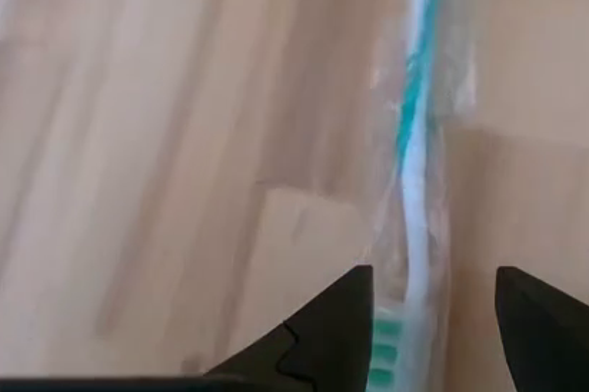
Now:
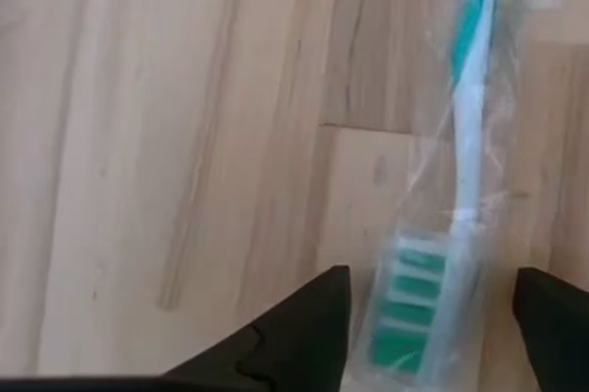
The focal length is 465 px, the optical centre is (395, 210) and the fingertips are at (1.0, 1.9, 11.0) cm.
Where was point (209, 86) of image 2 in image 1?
[163, 146]
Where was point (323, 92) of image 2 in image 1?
[260, 157]
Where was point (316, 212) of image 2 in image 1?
[244, 257]
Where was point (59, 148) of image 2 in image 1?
[24, 190]
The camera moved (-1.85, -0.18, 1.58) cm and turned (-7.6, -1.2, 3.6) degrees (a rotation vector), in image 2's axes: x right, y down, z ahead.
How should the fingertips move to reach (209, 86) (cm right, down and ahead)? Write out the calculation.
Match in image 1: (163, 146)
Lens distortion: small
Without the rotation = (163, 146) rotated by (7.6, 1.2, -3.6) degrees = (164, 97)
Parallax in x = 164 - 209 = -45 px
Pixels from centre = 164 - 395 = -231 px
Depth = (focal length * move right - pixels from centre * move ahead) / parallax = (465 * (-1.85) - (-231) * 1.58) / (-45) = (-860.25 - (-364.98)) / (-45) = -495.27 / (-45) = 11.0 cm
Right of the camera = (x - centre x) * depth / focal length = (209 - 395) * 11.0 / 465 = -4.4 cm
Down from the camera = (y - centre y) * depth / focal length = (86 - 210) * 11.0 / 465 = -2.9 cm
From the fingertips = (right, down, depth) - fingertips = (-4.4, -2.9, 11.0) - (1.0, 1.9, 11.0) = (-5.4, -4.8, 0.0) cm
Would the fingertips close on that exact spot? no
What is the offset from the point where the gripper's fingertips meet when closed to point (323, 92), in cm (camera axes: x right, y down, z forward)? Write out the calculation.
Match in image 1: (260, 157)
Lens distortion: small
Without the rotation = (260, 157) rotated by (7.6, 1.2, -3.6) degrees = (262, 102)
Parallax in x = 262 - 323 = -61 px
Pixels from centre = 262 - 395 = -133 px
Depth = (focal length * move right - pixels from centre * move ahead) / parallax = (465 * (-1.85) - (-133) * 1.58) / (-61) = (-860.25 - (-210.14)) / (-61) = -650.11 / (-61) = 10.7 cm
Right of the camera = (x - centre x) * depth / focal length = (323 - 395) * 10.7 / 465 = -1.7 cm
Down from the camera = (y - centre y) * depth / focal length = (92 - 210) * 10.7 / 465 = -2.7 cm
From the fingertips = (right, down, depth) - fingertips = (-1.7, -2.7, 10.7) - (1.0, 1.9, 11.0) = (-2.7, -4.6, -0.3) cm
Would the fingertips close on that exact spot? no
